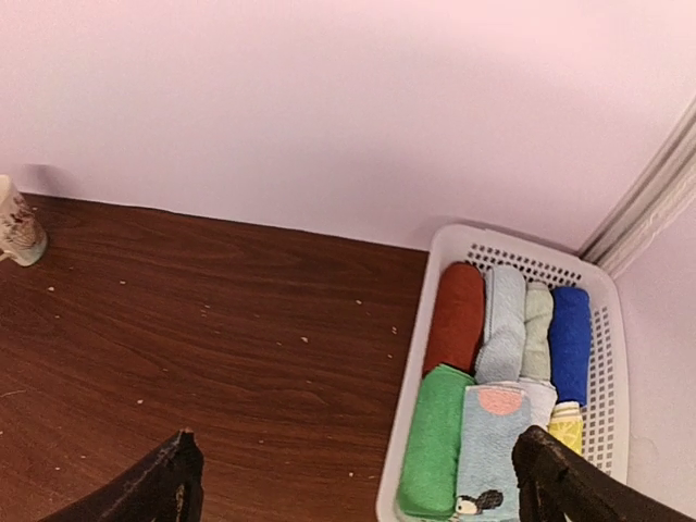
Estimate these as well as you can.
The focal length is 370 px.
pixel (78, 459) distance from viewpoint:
0.320 m
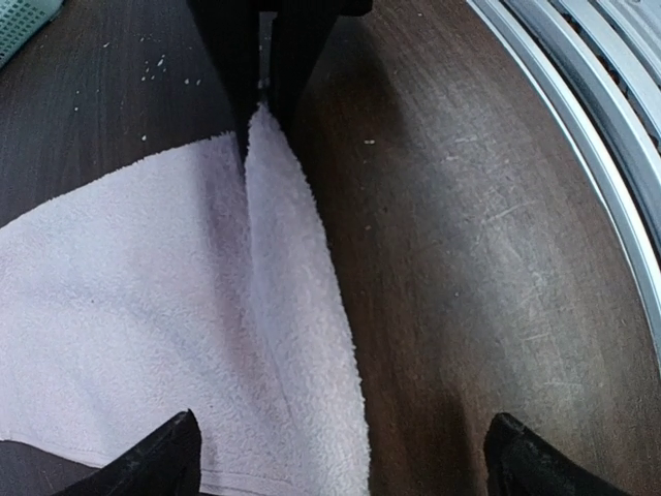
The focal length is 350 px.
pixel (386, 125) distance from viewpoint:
0.141 m
